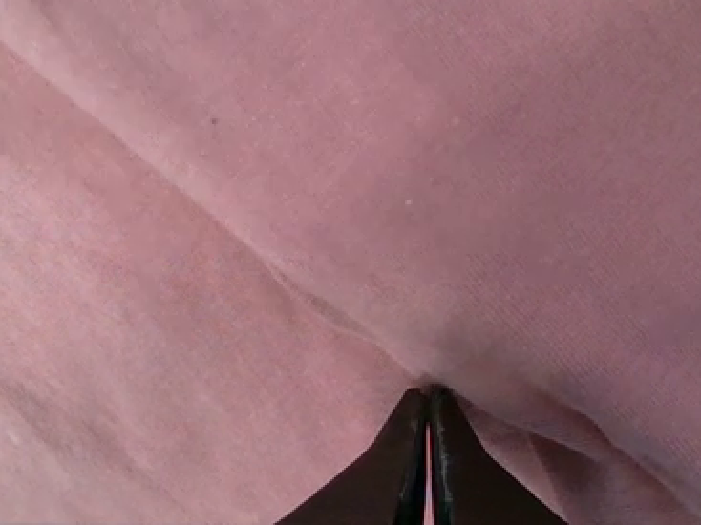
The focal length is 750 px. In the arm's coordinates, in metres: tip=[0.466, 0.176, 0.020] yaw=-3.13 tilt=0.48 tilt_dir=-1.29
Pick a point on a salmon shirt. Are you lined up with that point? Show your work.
Salmon shirt: pixel (436, 144)
Going straight down, the gripper lands at: (424, 404)
Gap right in the picture ≈ 0.003 m
Gap up in the picture ≈ 0.053 m
Picture right, in the arm's axes = (cos(yaw), sin(yaw)) = (cos(-3.13), sin(-3.13)) = (-1.000, -0.012)
Picture up, in the arm's axes = (-sin(yaw), cos(yaw)) = (0.012, -1.000)
Move = gap right × picture right + gap up × picture up = 0.003 × (-1.000, -0.012) + 0.053 × (0.012, -1.000) = (-0.002, -0.053) m
Target = tip + move = (0.466, 0.176) + (-0.002, -0.053) = (0.464, 0.123) m
Distance to move = √((-0.002)² + (-0.053)²) = 0.053 m
Lined up (within 0.02 m)? 0.053 ≥ 0.02, so no
